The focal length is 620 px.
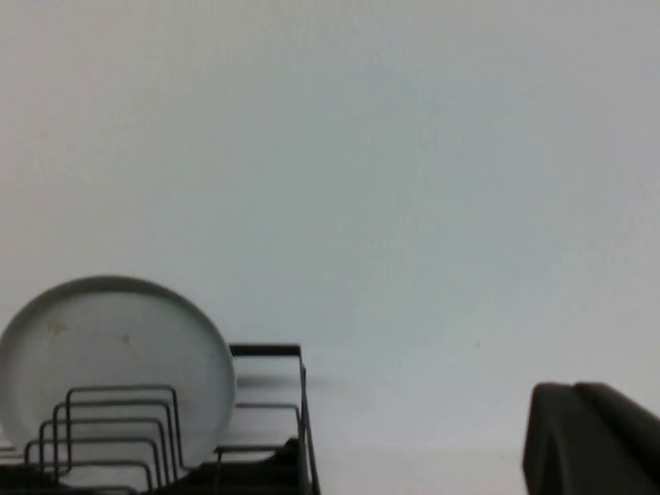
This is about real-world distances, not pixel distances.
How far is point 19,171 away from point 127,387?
0.662 feet

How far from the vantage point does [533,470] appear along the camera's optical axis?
11.5 centimetres

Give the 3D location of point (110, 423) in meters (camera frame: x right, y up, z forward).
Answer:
(-0.172, -0.129, 0.500)

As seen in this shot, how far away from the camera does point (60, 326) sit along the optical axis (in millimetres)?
505

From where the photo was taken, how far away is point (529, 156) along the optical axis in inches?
23.09

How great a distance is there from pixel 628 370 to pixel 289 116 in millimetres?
434

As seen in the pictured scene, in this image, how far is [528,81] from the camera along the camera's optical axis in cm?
56.8

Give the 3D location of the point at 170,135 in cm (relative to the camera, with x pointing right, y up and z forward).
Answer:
(-13.5, 10.8, 53.7)

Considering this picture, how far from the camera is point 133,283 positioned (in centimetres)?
50.0

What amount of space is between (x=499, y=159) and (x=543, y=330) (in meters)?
0.18

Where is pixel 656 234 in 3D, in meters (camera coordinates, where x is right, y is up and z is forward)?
(0.325, 0.026, 0.625)

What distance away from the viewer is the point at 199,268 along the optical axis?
0.57 meters

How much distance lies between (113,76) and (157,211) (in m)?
0.12

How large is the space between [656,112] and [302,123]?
0.33 m

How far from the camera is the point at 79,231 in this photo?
0.55 meters

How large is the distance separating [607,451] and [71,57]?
0.53 meters

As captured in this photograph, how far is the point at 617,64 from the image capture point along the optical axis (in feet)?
1.88

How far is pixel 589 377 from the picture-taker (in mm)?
646
